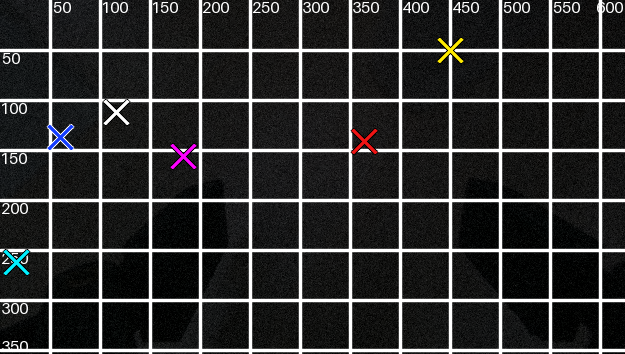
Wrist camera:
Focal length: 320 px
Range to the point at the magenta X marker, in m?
0.132
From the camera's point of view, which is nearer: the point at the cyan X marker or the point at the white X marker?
point at the cyan X marker
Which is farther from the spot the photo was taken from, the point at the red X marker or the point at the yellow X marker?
point at the red X marker
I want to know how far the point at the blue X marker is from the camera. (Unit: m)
0.132
